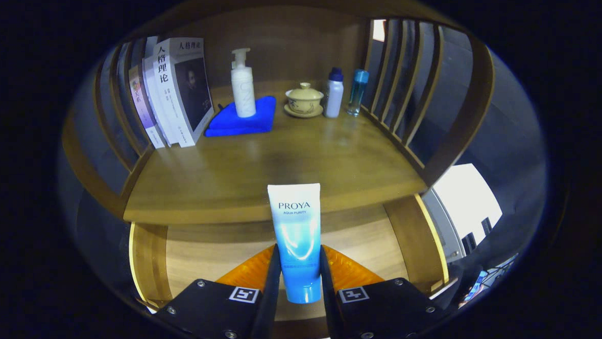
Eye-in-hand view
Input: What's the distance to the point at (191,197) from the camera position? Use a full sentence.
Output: From the viewpoint of this photo, the point at (191,197) is 20.0 cm away.
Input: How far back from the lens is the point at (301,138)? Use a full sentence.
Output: The distance between the lens and the point at (301,138) is 30.8 cm.
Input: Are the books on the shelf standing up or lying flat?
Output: Standing up
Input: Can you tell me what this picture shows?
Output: A gripper holds a blue and white PROYA tube in front of a wooden shelf with books, bottles, a lidded cup and a blue cloth on it.
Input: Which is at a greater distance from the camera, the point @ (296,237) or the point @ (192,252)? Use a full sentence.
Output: For the point @ (296,237) versus the point @ (192,252), the deeper object is the point @ (192,252).
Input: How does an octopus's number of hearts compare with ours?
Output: An octopus has three hearts, while a person has just one.
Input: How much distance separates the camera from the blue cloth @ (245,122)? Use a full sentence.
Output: The depth of the blue cloth @ (245,122) is 30.5 cm.
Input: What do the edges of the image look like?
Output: They fade into black around a rounded, fisheye-style view.
